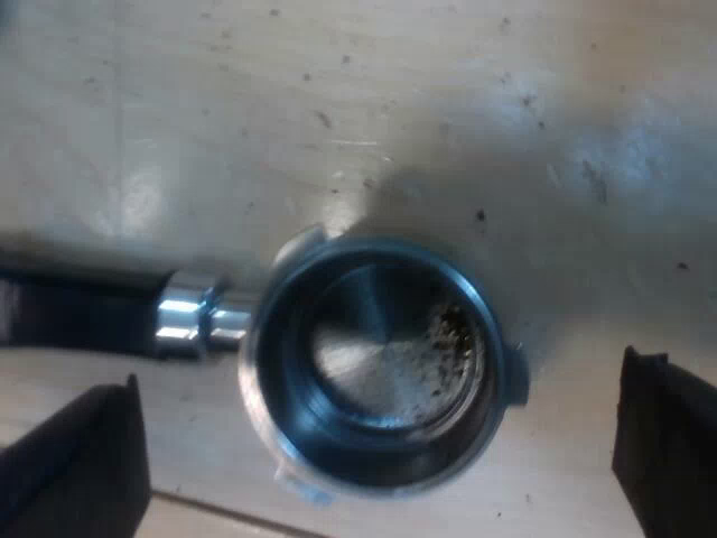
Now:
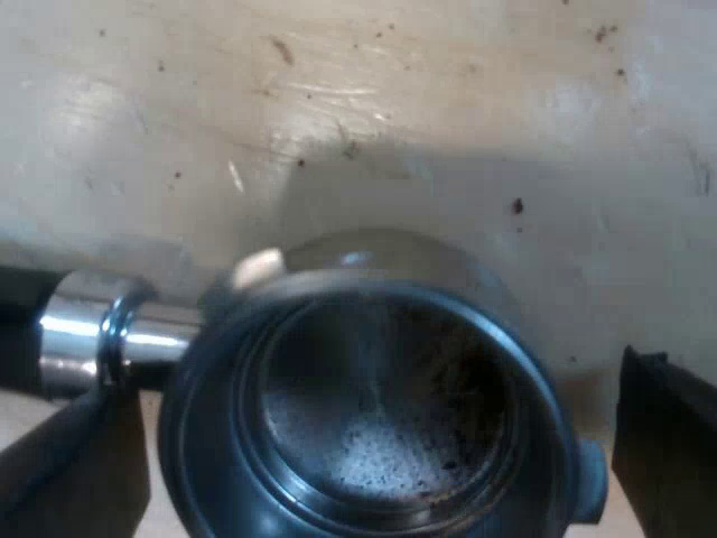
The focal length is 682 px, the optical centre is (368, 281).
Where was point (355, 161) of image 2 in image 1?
[372, 189]
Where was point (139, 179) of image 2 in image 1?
[225, 208]
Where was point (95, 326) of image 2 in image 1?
[194, 306]
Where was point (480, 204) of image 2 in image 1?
[455, 215]
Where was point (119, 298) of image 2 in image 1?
[209, 288]
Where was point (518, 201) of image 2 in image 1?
[480, 211]
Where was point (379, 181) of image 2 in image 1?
[387, 202]
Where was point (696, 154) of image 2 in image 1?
[593, 175]
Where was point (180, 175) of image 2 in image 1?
[253, 204]
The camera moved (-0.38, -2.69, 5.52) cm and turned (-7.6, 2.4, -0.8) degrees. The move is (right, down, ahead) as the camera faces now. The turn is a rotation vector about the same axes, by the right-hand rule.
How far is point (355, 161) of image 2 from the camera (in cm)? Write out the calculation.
Match in image 1: (372, 189)
Lens distortion: small
Corrected for the turn = (372, 189) rotated by (7.6, -2.4, 0.8) degrees = (345, 94)
Shift in y = 94 - 161 = -67 px
Pixels from centre = 94 - 281 = -187 px
Depth = (focal length * move down - pixels from centre * move ahead) / shift = (682 * (-2.69) - (-187) * 5.52) / (-67) = (-1834.58 - (-1032.24)) / (-67) = -802.34 / (-67) = 12.0 cm
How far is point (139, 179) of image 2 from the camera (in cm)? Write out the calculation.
Match in image 1: (225, 208)
Lens distortion: small
Corrected for the turn = (225, 208) rotated by (7.6, -2.4, 0.8) degrees = (193, 111)
Shift in y = 111 - 179 = -68 px
Pixels from centre = 111 - 281 = -170 px
Depth = (focal length * move down - pixels from centre * move ahead) / shift = (682 * (-2.69) - (-170) * 5.52) / (-68) = (-1834.58 - (-938.4)) / (-68) = -896.18 / (-68) = 13.2 cm
